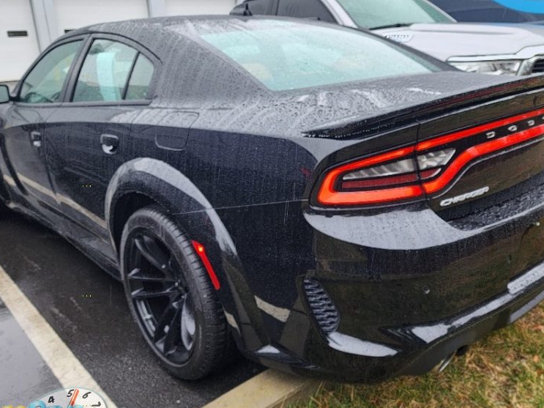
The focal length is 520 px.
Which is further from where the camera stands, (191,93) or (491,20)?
(491,20)

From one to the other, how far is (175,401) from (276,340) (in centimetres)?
64

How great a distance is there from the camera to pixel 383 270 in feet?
5.18

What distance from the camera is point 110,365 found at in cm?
246

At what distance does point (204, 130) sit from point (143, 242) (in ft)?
2.20

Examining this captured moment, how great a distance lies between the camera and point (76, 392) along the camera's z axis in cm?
228

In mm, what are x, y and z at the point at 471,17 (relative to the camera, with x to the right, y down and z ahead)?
(2723, -2543, 7008)

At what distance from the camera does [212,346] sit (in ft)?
6.81

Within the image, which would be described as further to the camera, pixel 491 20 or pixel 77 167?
pixel 491 20

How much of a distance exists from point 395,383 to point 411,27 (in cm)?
416

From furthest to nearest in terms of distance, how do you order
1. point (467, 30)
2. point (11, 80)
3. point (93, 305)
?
point (11, 80) → point (467, 30) → point (93, 305)

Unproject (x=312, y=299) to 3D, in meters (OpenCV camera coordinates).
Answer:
(0.13, 0.31, 1.68)

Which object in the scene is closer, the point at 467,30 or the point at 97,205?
the point at 97,205

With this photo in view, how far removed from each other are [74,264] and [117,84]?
1449 millimetres

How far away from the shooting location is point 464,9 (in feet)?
23.3

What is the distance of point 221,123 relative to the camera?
6.41 feet

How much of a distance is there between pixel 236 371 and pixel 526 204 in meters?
1.40

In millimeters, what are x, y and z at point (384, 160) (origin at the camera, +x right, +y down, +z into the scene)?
(342, -132, 1587)

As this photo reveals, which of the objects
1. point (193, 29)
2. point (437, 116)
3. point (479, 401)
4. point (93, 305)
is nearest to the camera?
point (437, 116)

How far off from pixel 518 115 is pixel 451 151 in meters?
0.39

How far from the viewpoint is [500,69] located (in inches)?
182

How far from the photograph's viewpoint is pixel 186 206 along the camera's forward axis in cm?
202

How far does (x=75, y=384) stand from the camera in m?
2.34
